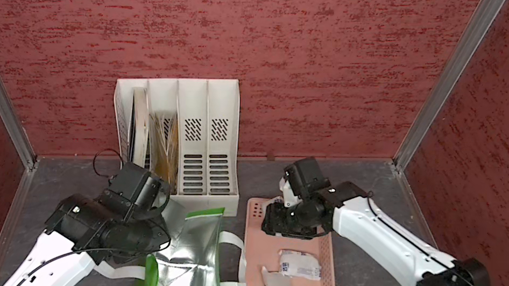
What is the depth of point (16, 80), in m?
1.05
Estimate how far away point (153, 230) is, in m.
0.65
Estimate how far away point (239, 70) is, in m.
1.03
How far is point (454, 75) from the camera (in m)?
1.01
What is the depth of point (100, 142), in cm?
122.5
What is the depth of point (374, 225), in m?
0.58
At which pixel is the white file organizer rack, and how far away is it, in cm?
(178, 135), 104.5 cm
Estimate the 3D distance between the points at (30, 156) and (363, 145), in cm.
105.8
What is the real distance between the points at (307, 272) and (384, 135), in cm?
53.9
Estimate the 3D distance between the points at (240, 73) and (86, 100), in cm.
43.5
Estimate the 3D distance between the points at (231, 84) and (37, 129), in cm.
60.3
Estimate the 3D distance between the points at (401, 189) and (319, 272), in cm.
45.8
